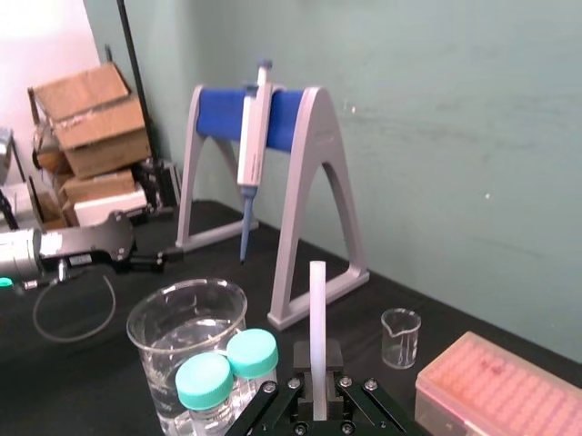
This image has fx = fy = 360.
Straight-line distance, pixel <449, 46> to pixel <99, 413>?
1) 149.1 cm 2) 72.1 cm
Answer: 2
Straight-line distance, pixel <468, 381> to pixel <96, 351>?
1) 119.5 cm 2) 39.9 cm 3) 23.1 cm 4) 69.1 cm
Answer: 2
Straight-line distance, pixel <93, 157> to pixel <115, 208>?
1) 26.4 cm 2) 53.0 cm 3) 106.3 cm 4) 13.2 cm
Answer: 1
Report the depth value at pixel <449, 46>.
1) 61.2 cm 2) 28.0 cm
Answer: 1
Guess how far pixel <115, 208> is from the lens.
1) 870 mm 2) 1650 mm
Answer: 2
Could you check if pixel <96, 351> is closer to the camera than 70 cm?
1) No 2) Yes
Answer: 2
